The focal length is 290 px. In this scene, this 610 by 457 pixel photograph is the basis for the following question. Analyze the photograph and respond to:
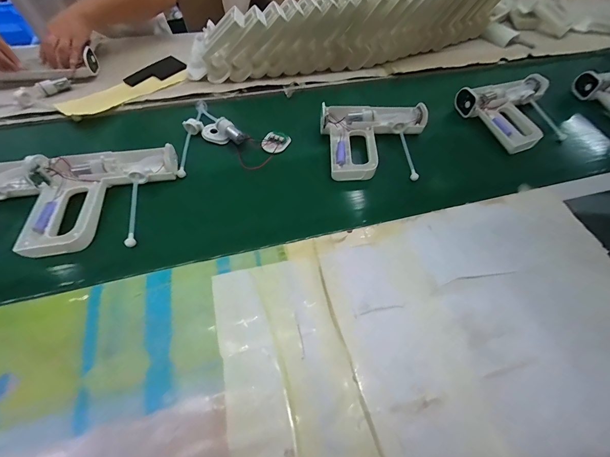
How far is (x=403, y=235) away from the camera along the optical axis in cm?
44.1

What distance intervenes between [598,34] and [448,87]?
69.4cm

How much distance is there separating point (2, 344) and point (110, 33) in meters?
0.80

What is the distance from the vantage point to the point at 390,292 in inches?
15.63

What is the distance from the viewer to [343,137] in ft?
1.85

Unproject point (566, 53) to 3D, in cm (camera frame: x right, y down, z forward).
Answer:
(79.8, -53.3, 88.1)

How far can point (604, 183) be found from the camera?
0.53 metres

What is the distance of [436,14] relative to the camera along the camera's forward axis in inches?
28.31

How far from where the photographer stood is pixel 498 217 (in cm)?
46.3

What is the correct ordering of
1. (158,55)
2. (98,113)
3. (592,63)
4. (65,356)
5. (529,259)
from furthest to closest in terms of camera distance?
(592,63) > (158,55) > (98,113) > (529,259) > (65,356)

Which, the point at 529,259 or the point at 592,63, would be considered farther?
the point at 592,63

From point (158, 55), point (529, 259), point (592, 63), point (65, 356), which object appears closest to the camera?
point (65, 356)

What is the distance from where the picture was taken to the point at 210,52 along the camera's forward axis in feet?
2.17

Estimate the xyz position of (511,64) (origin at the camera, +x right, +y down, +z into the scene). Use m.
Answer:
(0.568, -0.451, 0.795)

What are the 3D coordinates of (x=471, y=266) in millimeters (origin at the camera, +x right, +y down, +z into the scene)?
(240, 56, 417)

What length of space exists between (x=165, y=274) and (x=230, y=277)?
3.46 inches

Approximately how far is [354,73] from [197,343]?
0.69 m

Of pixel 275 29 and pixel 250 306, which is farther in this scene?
pixel 275 29

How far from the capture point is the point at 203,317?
14.44 inches

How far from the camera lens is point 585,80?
0.69 meters

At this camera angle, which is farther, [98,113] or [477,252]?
[98,113]

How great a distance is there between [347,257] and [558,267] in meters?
0.30

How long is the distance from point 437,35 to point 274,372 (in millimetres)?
911
